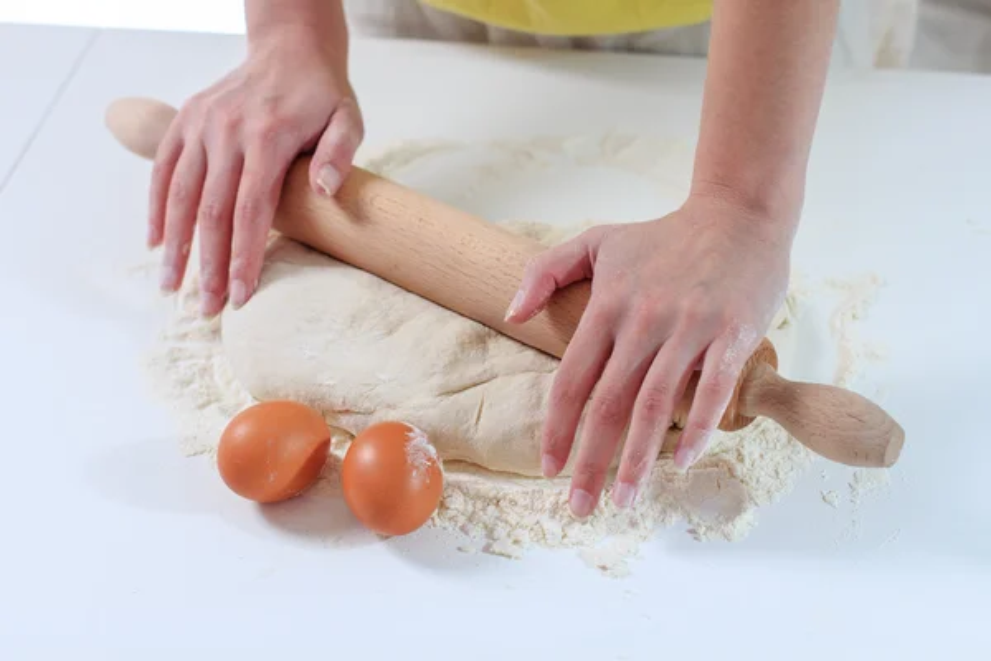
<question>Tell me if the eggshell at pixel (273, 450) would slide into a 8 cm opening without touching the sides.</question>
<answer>Yes</answer>
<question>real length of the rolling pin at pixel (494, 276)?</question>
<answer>42.9 cm</answer>
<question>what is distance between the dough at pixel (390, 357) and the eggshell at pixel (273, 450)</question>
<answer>8.4 cm</answer>
